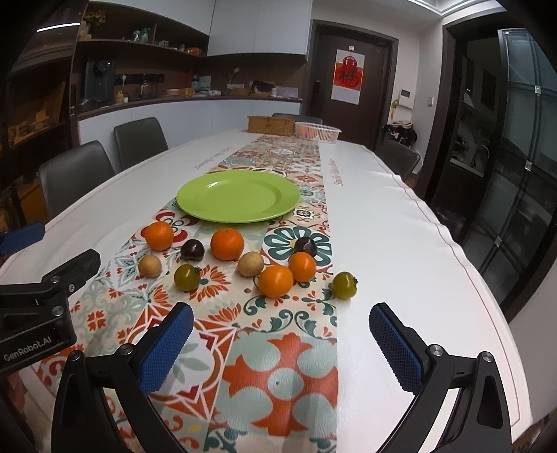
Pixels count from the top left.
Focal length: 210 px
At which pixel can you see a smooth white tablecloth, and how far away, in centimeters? (390, 223), 37.3 cm
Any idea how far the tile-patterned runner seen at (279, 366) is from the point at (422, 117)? 241.8 cm
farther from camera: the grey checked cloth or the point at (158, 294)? no grey checked cloth visible
